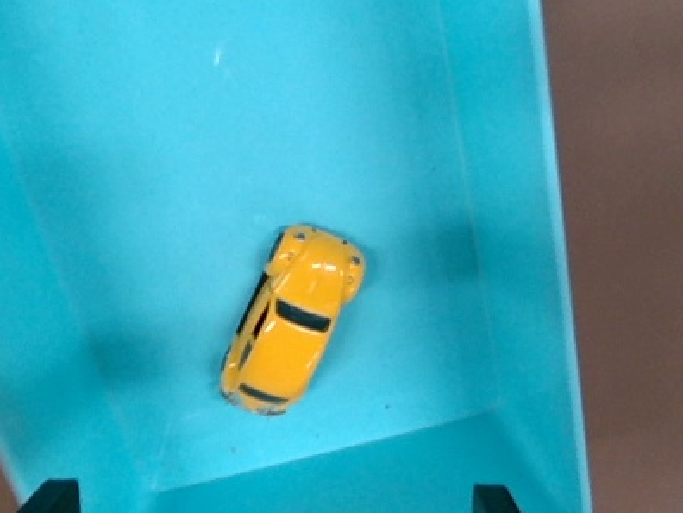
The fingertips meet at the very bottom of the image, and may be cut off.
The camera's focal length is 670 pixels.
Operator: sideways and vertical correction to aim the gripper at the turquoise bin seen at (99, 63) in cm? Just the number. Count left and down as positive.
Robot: (9, -13)
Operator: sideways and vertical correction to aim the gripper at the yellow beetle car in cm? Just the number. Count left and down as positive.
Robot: (-1, -3)
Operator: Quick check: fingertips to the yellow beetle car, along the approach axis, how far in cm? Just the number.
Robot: 18
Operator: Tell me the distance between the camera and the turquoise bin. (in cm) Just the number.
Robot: 31
